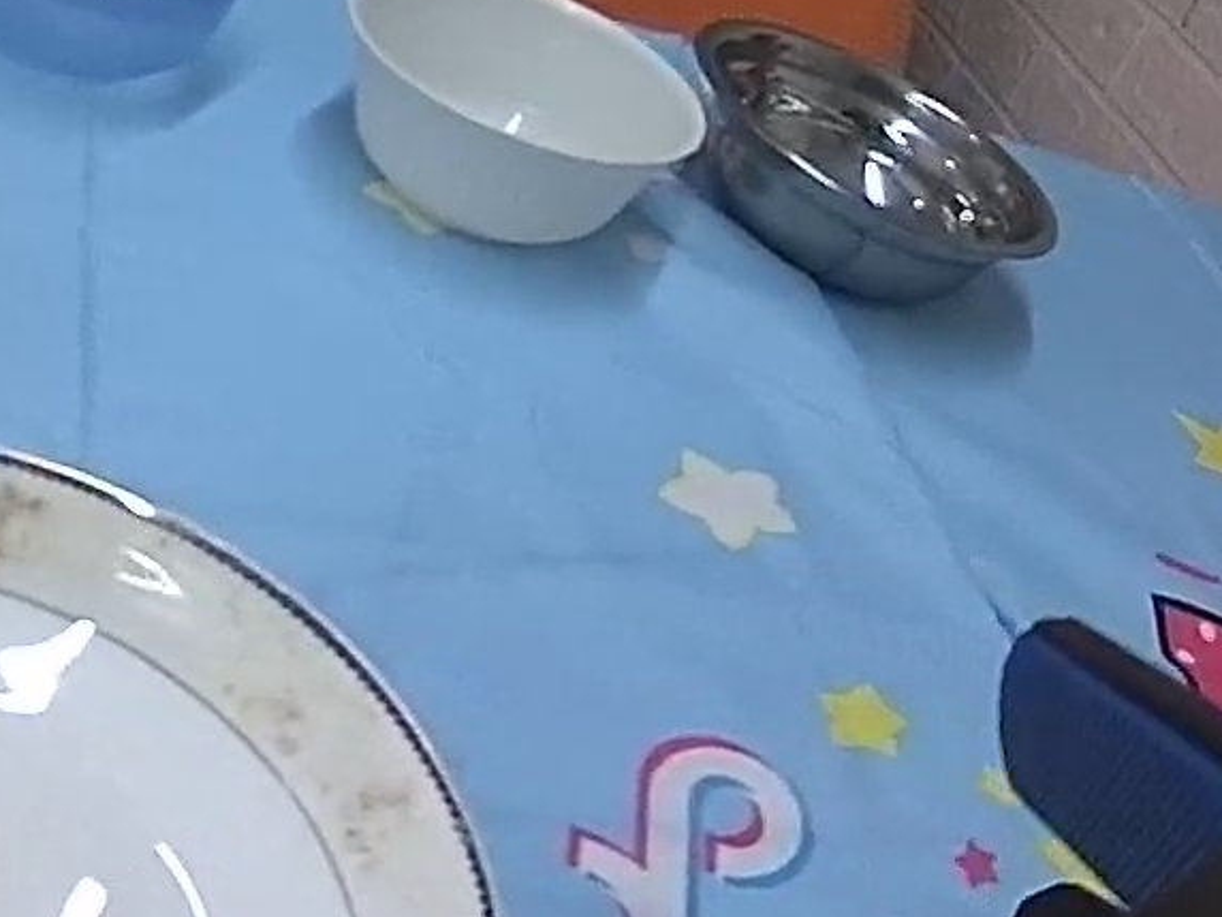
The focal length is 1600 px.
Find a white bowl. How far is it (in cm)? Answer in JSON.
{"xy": [554, 90], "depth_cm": 50.6}
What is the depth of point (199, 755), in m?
0.25
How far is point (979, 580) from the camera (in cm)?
40.6
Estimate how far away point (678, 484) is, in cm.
39.7
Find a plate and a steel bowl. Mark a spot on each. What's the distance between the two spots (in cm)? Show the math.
Plate: pixel (197, 843), depth: about 23.8 cm
Steel bowl: pixel (921, 167), depth: about 55.8 cm
Gap across the image: about 23.2 cm
Depth gap = 55.8 - 23.8 = 32.0 cm
Total distance = sqrt(gap across the image^2 + depth gap^2) = sqrt(23.2^2 + 32.0^2) = 39.5 cm
